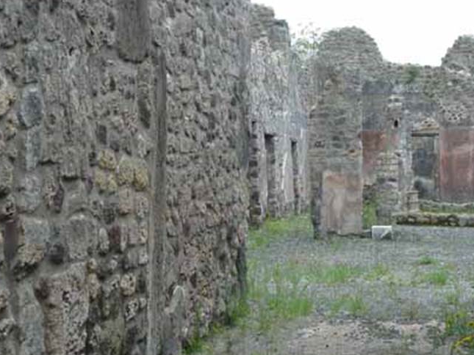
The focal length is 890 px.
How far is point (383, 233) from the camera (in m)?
14.117
